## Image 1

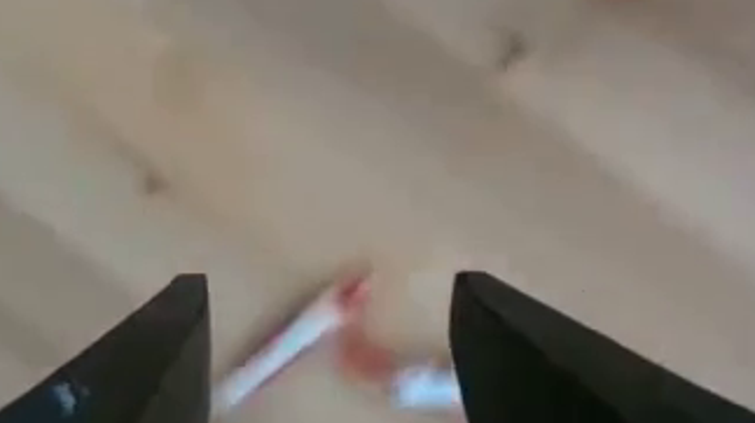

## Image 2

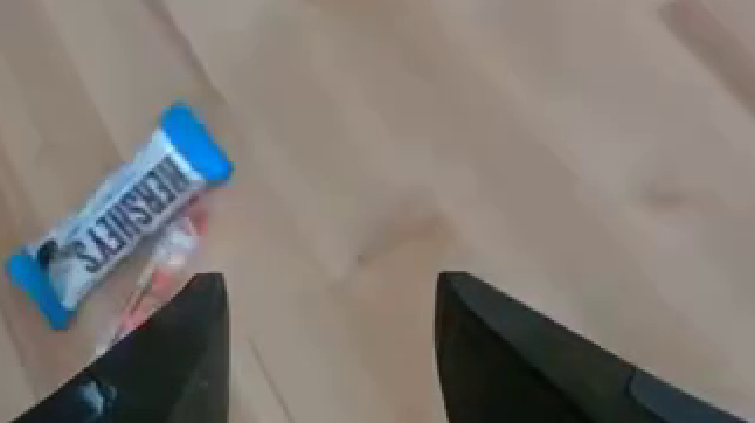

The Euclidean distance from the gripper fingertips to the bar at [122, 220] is 7.0 inches.
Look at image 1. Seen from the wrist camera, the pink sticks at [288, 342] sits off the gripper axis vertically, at 3.3 inches down.
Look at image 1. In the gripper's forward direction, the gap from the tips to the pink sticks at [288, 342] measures 4.9 inches.
